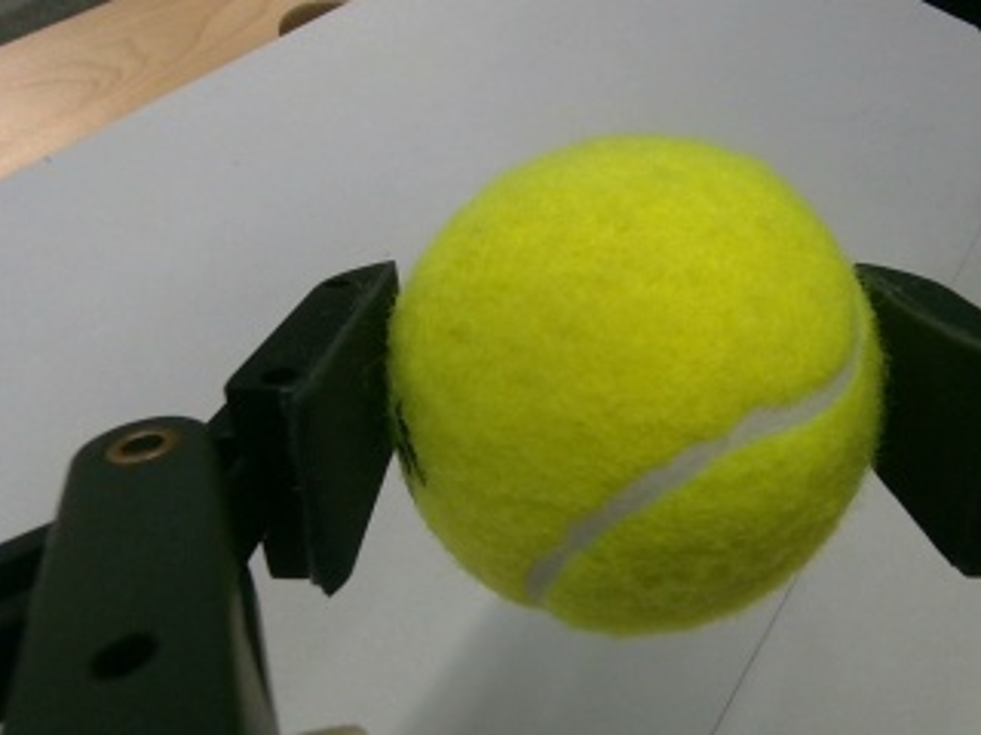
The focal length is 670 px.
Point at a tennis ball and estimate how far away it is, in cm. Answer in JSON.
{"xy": [636, 359], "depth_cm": 5.7}
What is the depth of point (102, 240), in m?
0.229
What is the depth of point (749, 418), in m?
0.059
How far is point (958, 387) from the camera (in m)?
0.081
